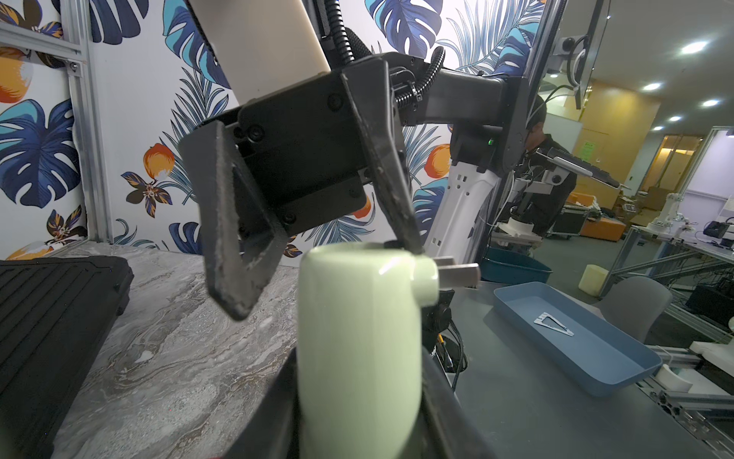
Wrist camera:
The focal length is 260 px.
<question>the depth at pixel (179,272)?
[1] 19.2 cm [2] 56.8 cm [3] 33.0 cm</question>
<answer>2</answer>
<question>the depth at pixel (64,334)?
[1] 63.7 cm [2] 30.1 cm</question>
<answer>2</answer>
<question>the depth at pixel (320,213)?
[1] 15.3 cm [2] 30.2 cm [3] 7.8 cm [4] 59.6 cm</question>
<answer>1</answer>
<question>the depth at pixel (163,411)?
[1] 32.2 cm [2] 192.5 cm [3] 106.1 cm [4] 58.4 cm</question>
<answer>1</answer>
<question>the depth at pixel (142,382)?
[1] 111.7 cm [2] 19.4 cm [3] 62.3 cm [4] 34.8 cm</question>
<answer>4</answer>
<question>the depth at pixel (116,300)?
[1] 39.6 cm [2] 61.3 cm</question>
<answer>1</answer>
